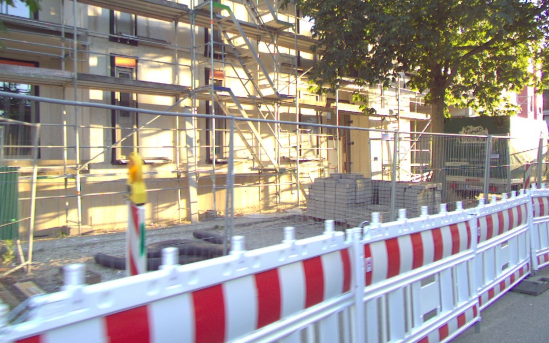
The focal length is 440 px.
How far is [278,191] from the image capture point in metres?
13.2

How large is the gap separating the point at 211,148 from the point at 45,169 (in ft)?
16.0

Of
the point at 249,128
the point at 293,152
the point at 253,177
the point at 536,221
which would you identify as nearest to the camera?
the point at 536,221

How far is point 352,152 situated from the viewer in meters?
19.8

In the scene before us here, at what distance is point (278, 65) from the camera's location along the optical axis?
39.9ft

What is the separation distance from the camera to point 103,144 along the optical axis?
30.3 ft

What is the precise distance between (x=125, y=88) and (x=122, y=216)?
3123 millimetres

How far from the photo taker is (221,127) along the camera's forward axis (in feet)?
43.4

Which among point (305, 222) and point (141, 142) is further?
point (141, 142)

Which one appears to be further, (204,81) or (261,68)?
(261,68)

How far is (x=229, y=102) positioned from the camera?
1346 centimetres

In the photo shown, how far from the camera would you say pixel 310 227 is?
978 centimetres

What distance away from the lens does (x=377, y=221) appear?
9.20 m

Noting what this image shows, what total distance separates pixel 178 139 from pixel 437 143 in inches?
289

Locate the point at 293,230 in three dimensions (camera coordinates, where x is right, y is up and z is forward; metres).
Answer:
(0.38, -1.19, 9.37)

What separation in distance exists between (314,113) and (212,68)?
4957 millimetres

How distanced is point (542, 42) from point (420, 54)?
139 inches

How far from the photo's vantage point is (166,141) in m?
11.8

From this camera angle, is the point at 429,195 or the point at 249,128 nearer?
the point at 429,195

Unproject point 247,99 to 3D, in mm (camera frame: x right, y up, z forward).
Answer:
(-838, 2115, 13319)

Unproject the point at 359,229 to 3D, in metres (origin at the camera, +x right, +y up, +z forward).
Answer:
(1.76, -1.19, 9.68)

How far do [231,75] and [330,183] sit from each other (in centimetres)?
518

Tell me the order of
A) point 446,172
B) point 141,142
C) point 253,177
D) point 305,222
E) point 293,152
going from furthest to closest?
1. point 293,152
2. point 253,177
3. point 446,172
4. point 141,142
5. point 305,222
